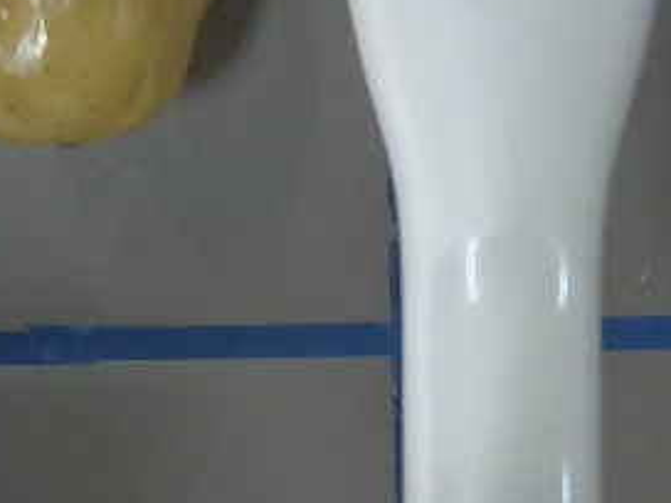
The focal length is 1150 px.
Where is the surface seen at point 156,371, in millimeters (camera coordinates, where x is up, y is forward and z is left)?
(-33, 314, 49)

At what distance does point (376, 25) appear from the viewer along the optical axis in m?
0.133

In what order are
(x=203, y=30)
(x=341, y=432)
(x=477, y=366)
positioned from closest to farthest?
(x=477, y=366), (x=203, y=30), (x=341, y=432)

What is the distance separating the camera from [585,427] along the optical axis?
129 millimetres

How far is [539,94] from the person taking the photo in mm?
126

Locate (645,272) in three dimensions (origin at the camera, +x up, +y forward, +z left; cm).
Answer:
(-0.5, 29.5, -8.1)

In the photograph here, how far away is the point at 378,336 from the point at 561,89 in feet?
0.604

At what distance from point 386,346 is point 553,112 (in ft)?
0.606

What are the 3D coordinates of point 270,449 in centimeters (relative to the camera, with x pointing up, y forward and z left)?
(-5.5, 31.8, 1.8)

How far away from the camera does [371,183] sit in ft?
0.965

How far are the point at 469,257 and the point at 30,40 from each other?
0.486ft

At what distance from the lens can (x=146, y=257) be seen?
0.304 metres

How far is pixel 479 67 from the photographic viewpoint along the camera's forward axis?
0.126 meters

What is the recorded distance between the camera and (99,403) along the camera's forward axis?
0.318 metres

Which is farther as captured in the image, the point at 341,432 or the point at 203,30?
the point at 341,432

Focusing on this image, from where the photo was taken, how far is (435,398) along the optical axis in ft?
0.426

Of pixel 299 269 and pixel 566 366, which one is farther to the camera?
pixel 299 269

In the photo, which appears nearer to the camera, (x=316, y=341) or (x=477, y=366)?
(x=477, y=366)

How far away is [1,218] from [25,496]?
82 millimetres

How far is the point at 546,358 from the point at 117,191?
192 millimetres

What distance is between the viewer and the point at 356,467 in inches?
12.53

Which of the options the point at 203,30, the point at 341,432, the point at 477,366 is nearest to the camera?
the point at 477,366

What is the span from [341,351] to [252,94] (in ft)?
0.234
